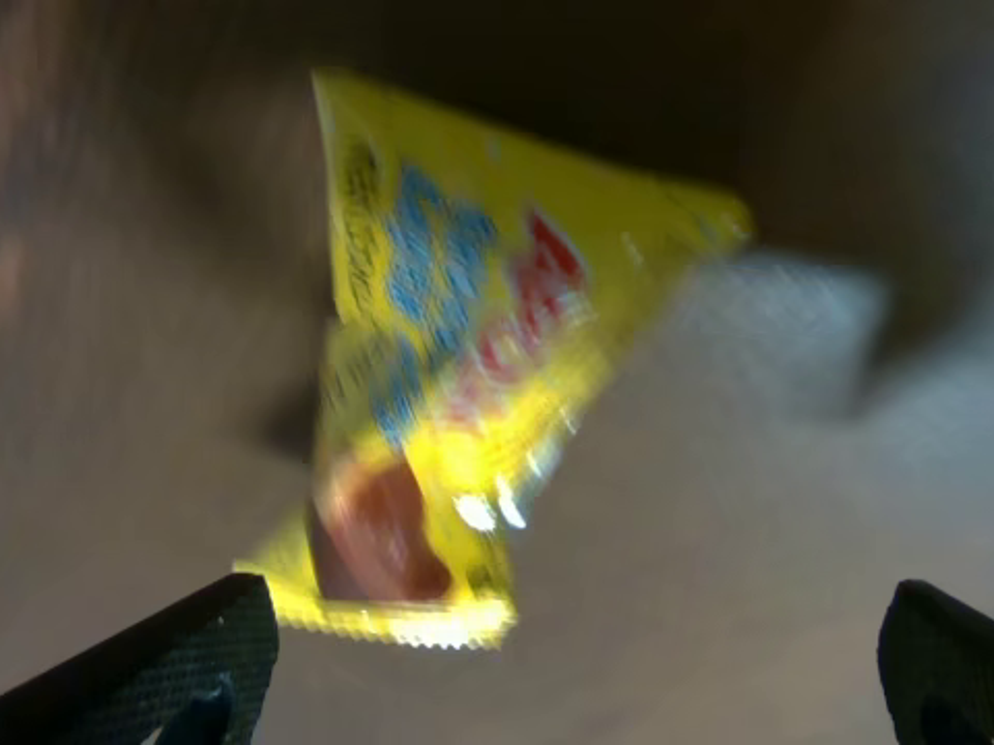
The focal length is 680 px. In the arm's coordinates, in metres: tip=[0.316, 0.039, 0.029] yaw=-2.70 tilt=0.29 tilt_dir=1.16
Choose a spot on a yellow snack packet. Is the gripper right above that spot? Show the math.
Yellow snack packet: pixel (518, 249)
Going straight down, the gripper lands at: (613, 437)
Error right in the image ~ -0.010 m
Error up in the image ~ 0.048 m
Image right, in the arm's axes = (cos(yaw), sin(yaw)) = (cos(-2.70), sin(-2.70)) = (-0.904, -0.427)
Image up, in the arm's axes = (-sin(yaw), cos(yaw)) = (0.427, -0.904)
Move = error right * image right + error up * image up = -0.010 * (-0.904, -0.427) + 0.048 * (0.427, -0.904) = (0.030, -0.039) m
New position = tip + move = (0.316, 0.039) + (0.030, -0.039) = (0.346, 0.000) m
Distance to move = sqrt(0.030**2 + (-0.039)**2) = 0.049 m
Lined up (within 0.02 m)? 0.049 >= 0.02, so no
